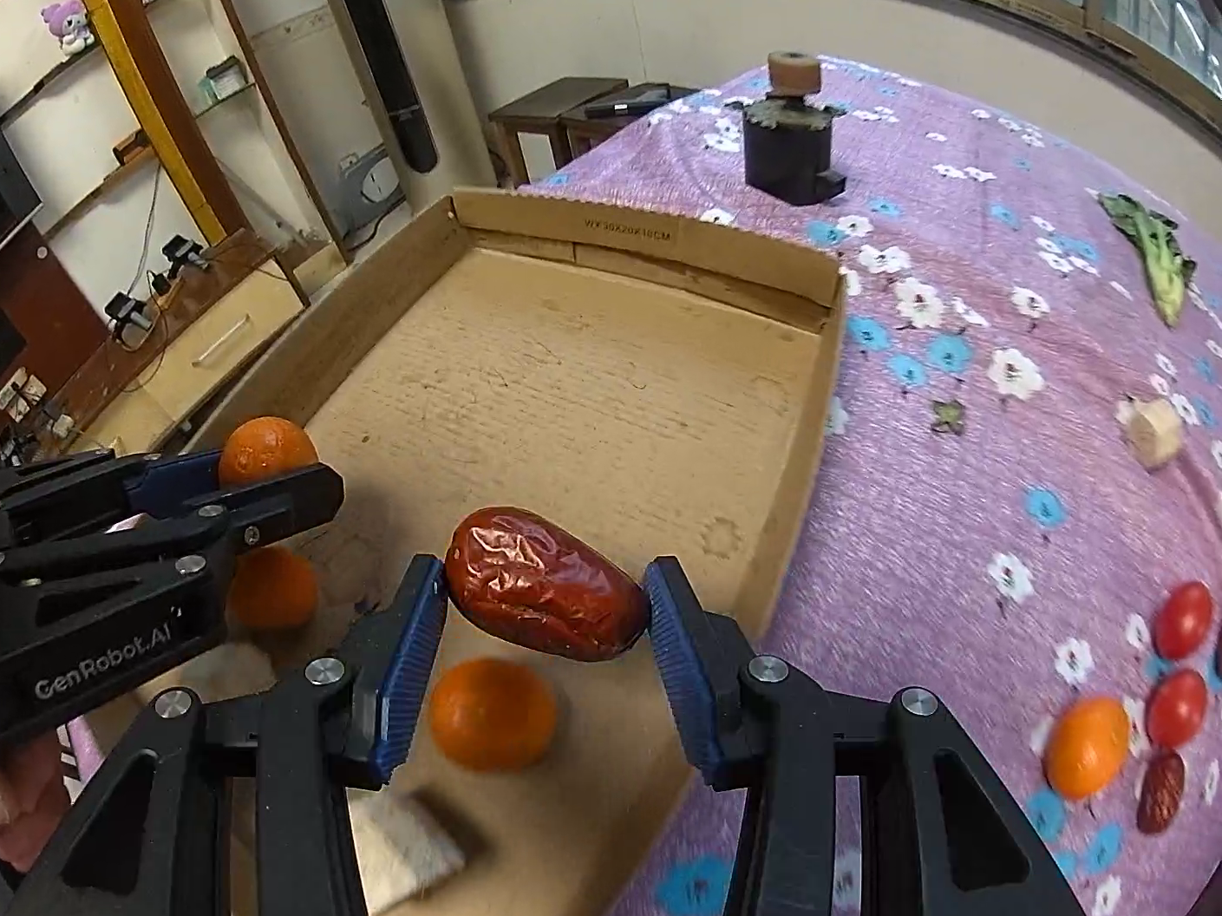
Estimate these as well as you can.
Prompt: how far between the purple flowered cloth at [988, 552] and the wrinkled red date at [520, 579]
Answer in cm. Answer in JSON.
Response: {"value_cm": 16.4}

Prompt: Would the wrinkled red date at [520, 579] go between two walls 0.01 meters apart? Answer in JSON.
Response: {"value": false}

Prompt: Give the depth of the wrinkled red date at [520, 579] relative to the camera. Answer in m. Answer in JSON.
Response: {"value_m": 0.109}

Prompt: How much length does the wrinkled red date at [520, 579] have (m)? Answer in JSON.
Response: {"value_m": 0.047}

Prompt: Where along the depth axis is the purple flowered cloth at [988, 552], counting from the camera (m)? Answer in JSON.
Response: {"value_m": 0.136}

